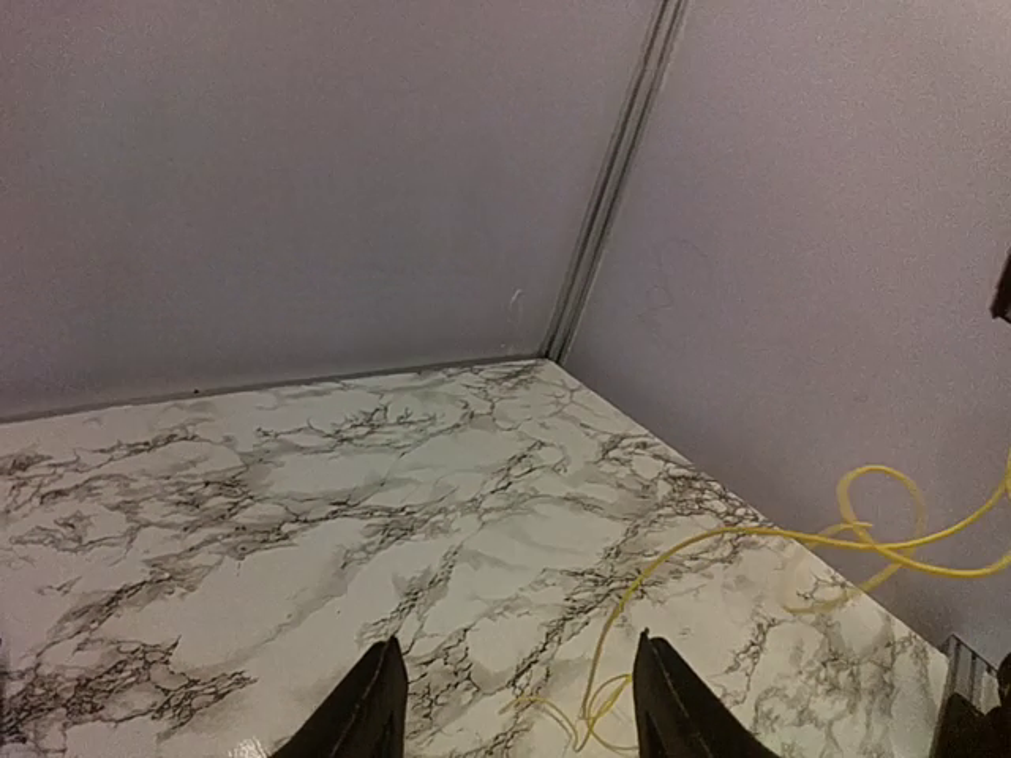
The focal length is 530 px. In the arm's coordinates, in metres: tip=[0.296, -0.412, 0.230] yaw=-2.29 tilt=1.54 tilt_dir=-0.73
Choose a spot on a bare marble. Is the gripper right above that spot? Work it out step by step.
Bare marble: pixel (209, 553)
Where the gripper would land: below the image
Offset right in the image ~ -0.166 m
Offset up in the image ~ 0.180 m
Image right, in the arm's axes = (cos(yaw), sin(yaw)) = (cos(-2.29), sin(-2.29)) = (-0.659, -0.752)
Image up, in the arm's axes = (-sin(yaw), cos(yaw)) = (0.752, -0.659)
Move = offset right * image right + offset up * image up = -0.166 * (-0.659, -0.752) + 0.180 * (0.752, -0.659) = (0.245, 0.006) m
Goal = tip + move = (0.296, -0.412) + (0.245, 0.006) = (0.541, -0.406) m
Length of the move = sqrt(0.245**2 + 0.006**2) = 0.245 m
Lined up (within 0.02 m)? 0.245 >= 0.02, so no
